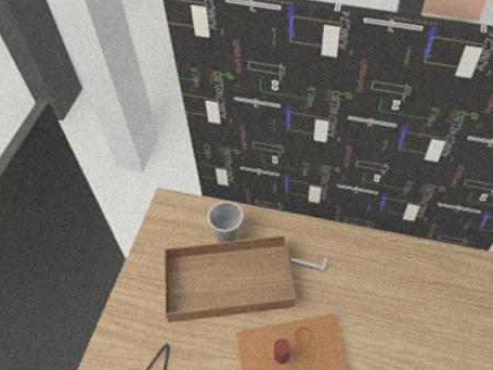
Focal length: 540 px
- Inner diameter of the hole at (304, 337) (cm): 3 cm
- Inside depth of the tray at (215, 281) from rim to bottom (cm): 3 cm
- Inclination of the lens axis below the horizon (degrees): 55 degrees
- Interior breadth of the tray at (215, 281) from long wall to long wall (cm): 12 cm
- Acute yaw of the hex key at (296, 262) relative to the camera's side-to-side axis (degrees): 18 degrees
